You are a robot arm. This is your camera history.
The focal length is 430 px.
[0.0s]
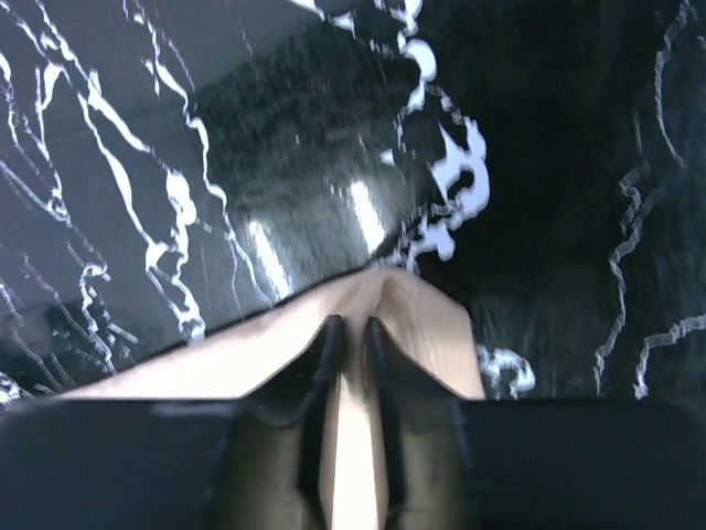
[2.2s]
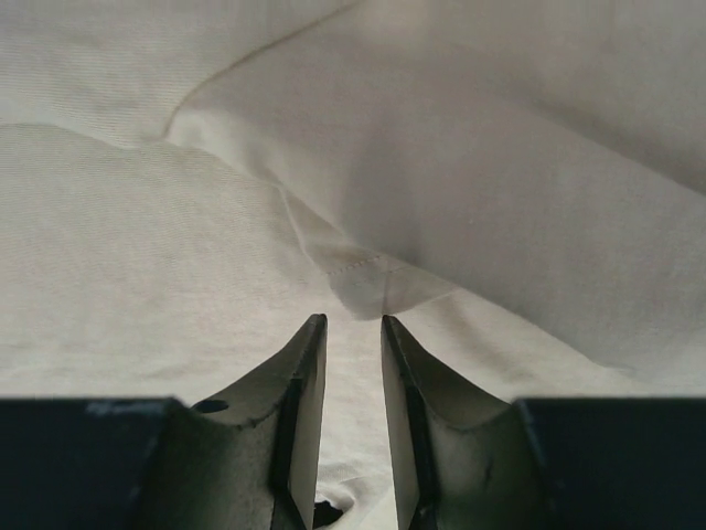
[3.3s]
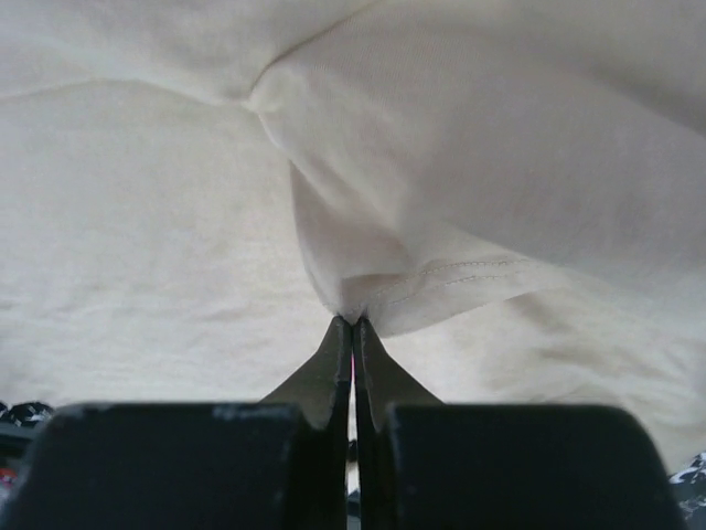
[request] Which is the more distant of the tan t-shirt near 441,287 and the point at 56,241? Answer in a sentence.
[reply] Looking at the tan t-shirt near 441,287 and the point at 56,241, the one further back is the point at 56,241.
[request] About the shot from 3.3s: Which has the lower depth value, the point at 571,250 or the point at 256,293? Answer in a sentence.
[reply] Measured from the camera, the closer of the point at 571,250 and the point at 256,293 is the point at 571,250.
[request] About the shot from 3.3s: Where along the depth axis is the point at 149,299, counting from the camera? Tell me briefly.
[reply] The point at 149,299 is at a depth of 9.0 in.
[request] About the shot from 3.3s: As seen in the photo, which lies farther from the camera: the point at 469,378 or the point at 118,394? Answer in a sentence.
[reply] Of the pair the point at 469,378 and the point at 118,394, the one farther out is the point at 118,394.
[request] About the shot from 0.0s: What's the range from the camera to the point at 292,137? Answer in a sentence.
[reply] From the lens, the point at 292,137 is about 5.5 in away.
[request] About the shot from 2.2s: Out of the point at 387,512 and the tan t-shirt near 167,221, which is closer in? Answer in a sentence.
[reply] Of the point at 387,512 and the tan t-shirt near 167,221, nearest the camera position is the tan t-shirt near 167,221.
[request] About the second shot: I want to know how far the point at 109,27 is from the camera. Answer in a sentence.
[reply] The image puts the point at 109,27 at a depth of 4.3 in.
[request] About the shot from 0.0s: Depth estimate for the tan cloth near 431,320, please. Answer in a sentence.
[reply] The tan cloth near 431,320 lies at roughly 5.9 in from the camera.
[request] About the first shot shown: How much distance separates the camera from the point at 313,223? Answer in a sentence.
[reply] The estimated depth of the point at 313,223 from the camera is 6.0 in.
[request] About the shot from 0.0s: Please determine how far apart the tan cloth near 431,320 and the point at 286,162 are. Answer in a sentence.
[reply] Taking depth into account, the tan cloth near 431,320 and the point at 286,162 are 2.9 in apart.
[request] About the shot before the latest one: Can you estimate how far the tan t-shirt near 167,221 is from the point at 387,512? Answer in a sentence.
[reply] Measured point to point, the point at 387,512 and the tan t-shirt near 167,221 are 8.6 in apart.
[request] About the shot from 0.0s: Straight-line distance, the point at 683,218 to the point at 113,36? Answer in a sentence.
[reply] The straight-line distance between the point at 683,218 and the point at 113,36 is 7.2 in.
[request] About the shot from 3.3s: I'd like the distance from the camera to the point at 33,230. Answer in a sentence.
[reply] The point at 33,230 has a depth from the camera of 8.2 in.
